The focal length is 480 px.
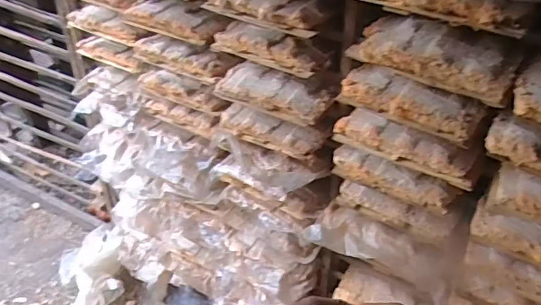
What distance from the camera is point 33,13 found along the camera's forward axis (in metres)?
2.067

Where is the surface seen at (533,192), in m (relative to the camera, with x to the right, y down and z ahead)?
(0.386, 0.059, 0.702)

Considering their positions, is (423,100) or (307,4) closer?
(423,100)

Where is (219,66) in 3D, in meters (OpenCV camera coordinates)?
(-0.108, -0.182, 1.010)

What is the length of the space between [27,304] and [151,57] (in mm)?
1114

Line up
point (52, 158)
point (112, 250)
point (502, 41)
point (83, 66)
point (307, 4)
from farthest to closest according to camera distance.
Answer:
point (52, 158), point (112, 250), point (83, 66), point (307, 4), point (502, 41)

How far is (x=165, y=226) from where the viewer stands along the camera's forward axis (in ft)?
4.721

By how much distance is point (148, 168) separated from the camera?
126.4 cm

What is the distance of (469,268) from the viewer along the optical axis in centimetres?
83.0

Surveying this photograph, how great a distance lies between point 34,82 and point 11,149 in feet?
1.048

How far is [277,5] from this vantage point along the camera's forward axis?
83.1cm

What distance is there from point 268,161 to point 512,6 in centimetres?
54.4

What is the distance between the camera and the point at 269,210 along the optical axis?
1101 millimetres

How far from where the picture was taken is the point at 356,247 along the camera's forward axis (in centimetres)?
93.3

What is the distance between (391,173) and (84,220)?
1540mm

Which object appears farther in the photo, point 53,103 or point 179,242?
point 53,103

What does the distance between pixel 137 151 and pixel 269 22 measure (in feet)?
2.114

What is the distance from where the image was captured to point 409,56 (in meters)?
0.708

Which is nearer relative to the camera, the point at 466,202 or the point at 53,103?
the point at 466,202

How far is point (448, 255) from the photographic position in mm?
892

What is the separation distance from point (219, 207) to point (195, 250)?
0.298m

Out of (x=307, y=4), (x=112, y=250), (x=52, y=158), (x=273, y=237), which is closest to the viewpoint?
(x=307, y=4)

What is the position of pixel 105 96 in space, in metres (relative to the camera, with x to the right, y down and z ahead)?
(-0.436, -0.148, 1.257)
